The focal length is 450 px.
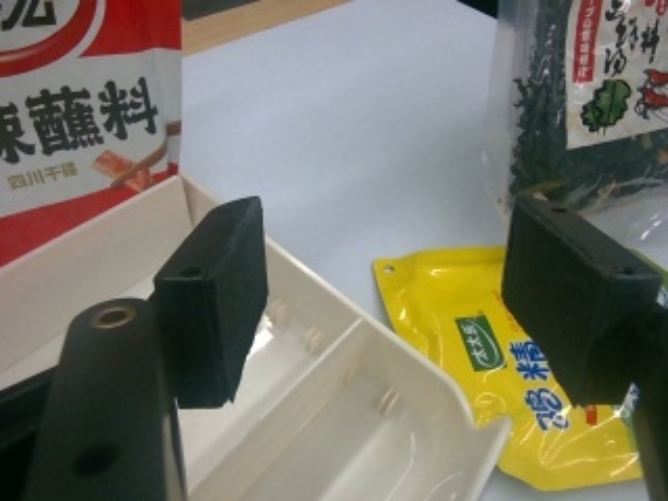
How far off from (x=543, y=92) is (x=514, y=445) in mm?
210

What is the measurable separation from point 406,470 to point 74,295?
0.598ft

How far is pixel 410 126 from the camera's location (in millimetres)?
395

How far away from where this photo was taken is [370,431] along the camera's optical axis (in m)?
0.220

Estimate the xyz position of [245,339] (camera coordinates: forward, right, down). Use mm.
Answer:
(93, -18, 18)

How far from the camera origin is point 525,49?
26.9cm

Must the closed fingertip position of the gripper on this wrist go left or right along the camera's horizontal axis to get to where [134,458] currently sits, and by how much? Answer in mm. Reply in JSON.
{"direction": "left", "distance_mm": 33}

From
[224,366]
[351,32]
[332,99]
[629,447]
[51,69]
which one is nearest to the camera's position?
[224,366]

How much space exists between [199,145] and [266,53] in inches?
6.11

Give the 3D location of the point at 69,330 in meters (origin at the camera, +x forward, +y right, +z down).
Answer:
(0.073, -0.041, 0.013)

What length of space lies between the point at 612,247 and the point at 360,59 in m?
0.427

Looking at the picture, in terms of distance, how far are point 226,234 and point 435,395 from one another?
141 millimetres

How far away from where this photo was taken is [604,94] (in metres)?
0.286

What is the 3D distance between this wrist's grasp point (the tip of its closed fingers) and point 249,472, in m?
0.132

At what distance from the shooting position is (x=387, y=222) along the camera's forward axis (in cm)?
31.7

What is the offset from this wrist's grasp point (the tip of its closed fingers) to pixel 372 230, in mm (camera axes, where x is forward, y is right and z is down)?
(203, 16, -9)

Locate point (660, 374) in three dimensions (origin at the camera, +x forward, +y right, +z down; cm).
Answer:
(6.9, 5.2, 2.0)

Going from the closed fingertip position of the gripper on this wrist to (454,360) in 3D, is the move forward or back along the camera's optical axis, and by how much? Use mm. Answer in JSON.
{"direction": "forward", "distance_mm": 124}

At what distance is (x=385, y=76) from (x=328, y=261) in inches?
9.64

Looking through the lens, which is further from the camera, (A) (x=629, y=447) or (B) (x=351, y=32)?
(B) (x=351, y=32)

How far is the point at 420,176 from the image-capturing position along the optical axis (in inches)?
13.87

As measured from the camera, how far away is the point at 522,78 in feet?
0.905

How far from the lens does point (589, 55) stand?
27.3 centimetres

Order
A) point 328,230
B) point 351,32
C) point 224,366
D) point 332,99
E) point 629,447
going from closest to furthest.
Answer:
point 224,366, point 629,447, point 328,230, point 332,99, point 351,32

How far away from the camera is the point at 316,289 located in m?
0.218

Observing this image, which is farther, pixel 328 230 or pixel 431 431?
pixel 328 230

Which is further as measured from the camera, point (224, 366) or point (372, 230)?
point (372, 230)
